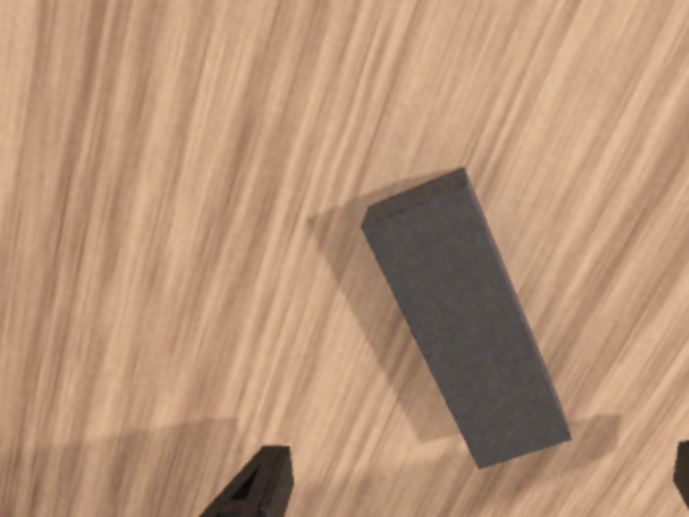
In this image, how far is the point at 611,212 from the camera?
0.136m

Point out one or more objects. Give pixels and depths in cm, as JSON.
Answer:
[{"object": "block", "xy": [466, 318], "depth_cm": 13.3}]

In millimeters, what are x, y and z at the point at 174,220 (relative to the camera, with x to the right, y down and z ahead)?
(-39, -9, 153)

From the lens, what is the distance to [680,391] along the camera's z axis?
5.89 inches

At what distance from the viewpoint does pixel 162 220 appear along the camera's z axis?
0.502ft

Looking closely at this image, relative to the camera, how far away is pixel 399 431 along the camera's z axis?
166mm

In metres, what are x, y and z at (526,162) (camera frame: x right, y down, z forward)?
(0.041, -0.021, 0.135)

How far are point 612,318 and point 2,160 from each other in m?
0.147

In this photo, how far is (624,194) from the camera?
13.4 cm

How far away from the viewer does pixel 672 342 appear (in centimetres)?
14.5

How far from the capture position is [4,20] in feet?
0.465

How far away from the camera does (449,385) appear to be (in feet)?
0.458
